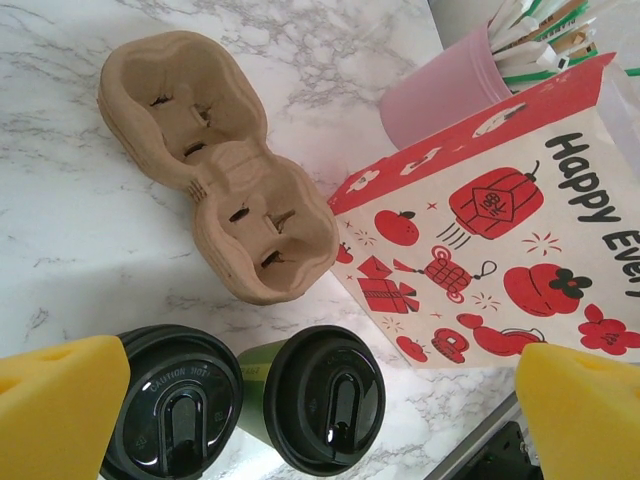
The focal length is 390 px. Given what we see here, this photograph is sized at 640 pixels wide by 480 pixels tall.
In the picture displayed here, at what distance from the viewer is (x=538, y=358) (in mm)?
85

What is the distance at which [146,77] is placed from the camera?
280 millimetres

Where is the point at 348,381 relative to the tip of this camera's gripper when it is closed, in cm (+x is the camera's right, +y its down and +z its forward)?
(1.7, 5.9, 14.6)

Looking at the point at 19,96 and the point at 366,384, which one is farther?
the point at 19,96

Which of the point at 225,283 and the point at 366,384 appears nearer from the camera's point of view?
the point at 366,384

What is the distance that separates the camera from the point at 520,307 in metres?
0.309

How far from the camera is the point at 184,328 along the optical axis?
23.0 centimetres

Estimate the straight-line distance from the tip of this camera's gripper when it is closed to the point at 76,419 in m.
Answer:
0.053

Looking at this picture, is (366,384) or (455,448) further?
(455,448)

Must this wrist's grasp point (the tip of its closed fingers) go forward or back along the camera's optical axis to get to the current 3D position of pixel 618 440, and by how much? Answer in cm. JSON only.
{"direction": "back", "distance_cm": 3.2}

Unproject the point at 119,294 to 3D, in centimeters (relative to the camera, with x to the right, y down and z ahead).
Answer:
(-14.7, 4.1, 28.7)

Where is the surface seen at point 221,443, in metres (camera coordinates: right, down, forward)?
(-0.056, 0.119, 0.226)

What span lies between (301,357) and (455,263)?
15.6 cm

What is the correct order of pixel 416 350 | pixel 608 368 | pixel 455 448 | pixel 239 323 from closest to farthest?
pixel 608 368 → pixel 239 323 → pixel 416 350 → pixel 455 448

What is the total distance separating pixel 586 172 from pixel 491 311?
145mm

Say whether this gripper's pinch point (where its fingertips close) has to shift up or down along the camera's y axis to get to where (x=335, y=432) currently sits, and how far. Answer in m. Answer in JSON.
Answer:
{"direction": "down", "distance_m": 0.083}

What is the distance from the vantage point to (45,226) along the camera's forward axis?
26.8 cm

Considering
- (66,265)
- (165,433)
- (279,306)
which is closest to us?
(165,433)

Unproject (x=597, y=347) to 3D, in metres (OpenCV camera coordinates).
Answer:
(0.211, 0.083, 0.294)

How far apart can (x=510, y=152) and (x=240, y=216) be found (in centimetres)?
20.8

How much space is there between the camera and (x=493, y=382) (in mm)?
540

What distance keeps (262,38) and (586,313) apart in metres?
0.404

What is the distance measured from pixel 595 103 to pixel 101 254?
32.7 centimetres

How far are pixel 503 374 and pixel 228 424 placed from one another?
0.467 meters

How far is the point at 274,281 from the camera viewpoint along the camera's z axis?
0.307 m

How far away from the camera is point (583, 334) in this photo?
29.3cm

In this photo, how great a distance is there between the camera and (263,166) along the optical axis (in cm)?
31.4
